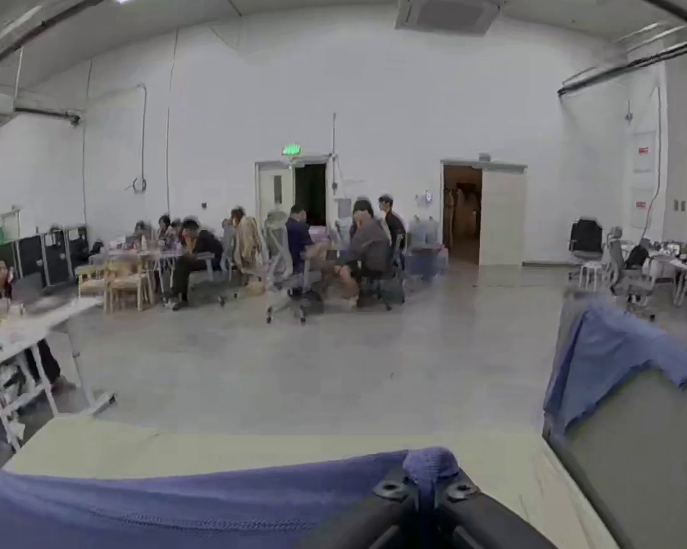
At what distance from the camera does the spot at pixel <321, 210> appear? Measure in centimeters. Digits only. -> 689
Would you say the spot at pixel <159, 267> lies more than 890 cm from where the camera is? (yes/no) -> No
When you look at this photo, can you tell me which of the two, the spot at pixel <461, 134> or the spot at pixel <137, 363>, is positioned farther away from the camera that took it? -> spot at pixel <461, 134>
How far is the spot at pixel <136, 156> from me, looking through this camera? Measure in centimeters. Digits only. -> 692
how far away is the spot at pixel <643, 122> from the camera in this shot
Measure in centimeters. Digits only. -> 525
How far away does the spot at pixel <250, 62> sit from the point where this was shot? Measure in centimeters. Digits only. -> 640
